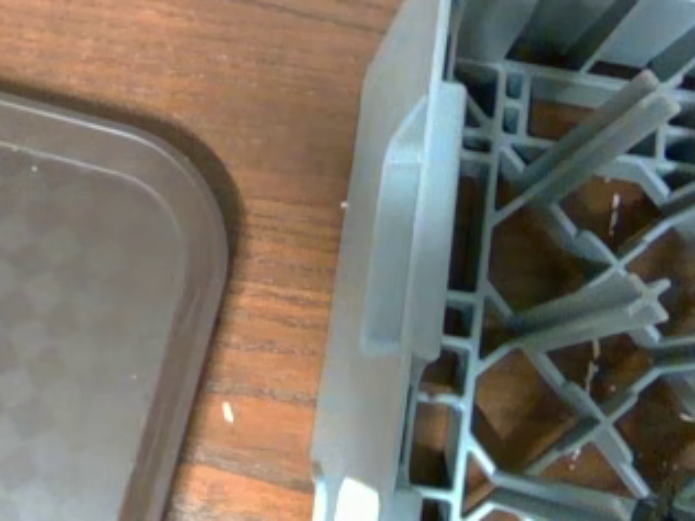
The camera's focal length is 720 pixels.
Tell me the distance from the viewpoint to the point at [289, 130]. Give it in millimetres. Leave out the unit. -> 271
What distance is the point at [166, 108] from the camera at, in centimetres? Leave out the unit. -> 27
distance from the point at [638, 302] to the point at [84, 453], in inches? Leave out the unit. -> 7
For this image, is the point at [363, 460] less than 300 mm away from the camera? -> yes
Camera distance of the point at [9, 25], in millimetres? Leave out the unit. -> 263
